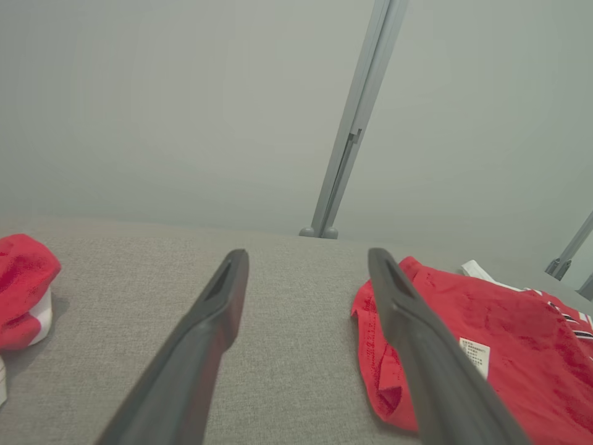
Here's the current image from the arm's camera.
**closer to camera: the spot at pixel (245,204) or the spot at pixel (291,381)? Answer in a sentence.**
The spot at pixel (291,381) is nearer the lens.

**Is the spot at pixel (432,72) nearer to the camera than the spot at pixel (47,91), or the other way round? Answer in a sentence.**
That's the spot at pixel (47,91).

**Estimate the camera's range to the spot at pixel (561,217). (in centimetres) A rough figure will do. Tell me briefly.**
Roughly 96 cm from the viewpoint.

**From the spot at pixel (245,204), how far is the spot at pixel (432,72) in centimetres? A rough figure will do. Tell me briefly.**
About 51 cm, straight-line.

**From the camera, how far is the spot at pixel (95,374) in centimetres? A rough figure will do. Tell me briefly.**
Roughly 20 cm.

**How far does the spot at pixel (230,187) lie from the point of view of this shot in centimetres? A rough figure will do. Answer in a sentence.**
It's 67 cm away.

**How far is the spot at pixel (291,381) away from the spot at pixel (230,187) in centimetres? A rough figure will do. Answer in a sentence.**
It comes to 50 cm.

